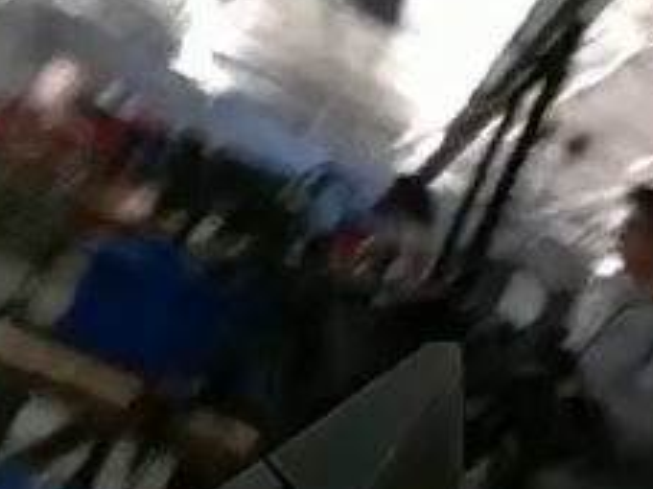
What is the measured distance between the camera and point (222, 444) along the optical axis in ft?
5.729

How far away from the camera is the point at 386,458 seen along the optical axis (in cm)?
7.5

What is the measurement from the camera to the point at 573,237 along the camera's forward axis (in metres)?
5.420

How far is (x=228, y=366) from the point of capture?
201.1cm

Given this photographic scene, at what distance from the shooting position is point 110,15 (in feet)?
18.187

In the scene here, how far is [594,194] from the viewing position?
5.422 meters

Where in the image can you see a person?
[628, 381]

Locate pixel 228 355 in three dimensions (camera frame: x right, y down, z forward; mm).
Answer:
(-186, 226, 2016)

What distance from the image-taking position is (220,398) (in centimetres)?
193.8

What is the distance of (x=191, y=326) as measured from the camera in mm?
2053
